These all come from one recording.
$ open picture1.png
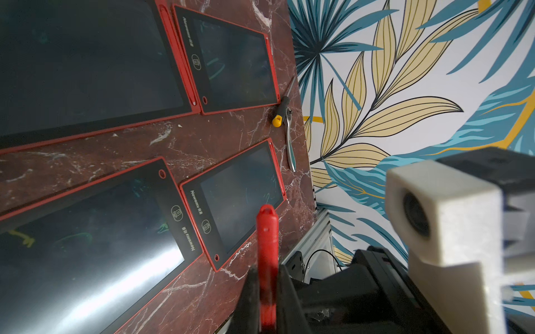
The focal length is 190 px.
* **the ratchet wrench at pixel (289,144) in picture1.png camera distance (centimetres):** 46.7
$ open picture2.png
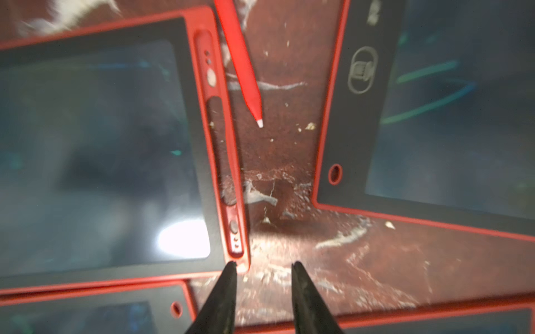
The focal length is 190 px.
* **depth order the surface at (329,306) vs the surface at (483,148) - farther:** surface at (329,306)
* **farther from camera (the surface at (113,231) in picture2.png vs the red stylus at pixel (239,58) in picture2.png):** surface at (113,231) in picture2.png
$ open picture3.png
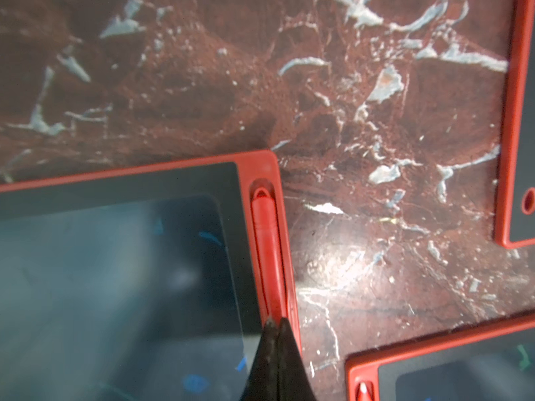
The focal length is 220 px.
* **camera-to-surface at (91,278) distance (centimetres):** 9.3
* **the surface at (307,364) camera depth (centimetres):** 11.2
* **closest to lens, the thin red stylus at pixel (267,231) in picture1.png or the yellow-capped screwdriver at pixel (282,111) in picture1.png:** thin red stylus
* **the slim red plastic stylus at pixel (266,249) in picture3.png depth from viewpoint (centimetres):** 8.9
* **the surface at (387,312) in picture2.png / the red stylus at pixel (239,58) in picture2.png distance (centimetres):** 17.6
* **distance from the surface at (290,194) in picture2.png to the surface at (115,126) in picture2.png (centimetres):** 10.9
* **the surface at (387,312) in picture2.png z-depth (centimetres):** 12.5
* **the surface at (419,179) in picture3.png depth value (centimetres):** 9.2
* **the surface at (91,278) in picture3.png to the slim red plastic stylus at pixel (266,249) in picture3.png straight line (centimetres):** 7.1
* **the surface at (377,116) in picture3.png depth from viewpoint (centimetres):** 8.5
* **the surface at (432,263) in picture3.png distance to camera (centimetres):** 10.2
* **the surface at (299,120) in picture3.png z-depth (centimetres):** 8.4
